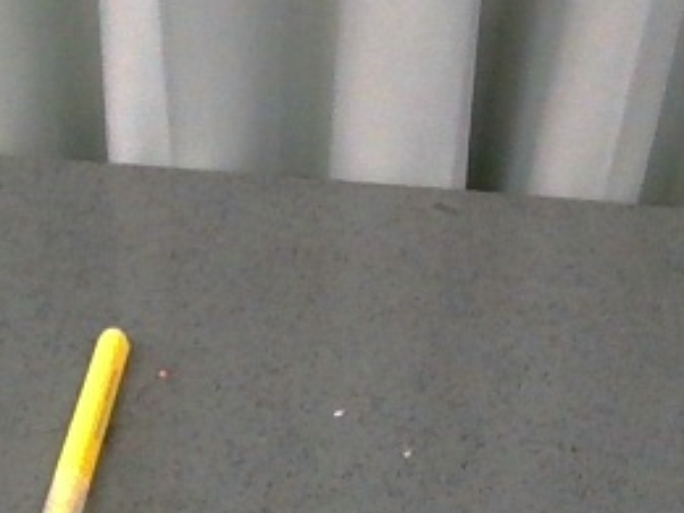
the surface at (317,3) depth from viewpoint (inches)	25.7
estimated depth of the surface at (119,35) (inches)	25.2
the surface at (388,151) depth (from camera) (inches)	26.9
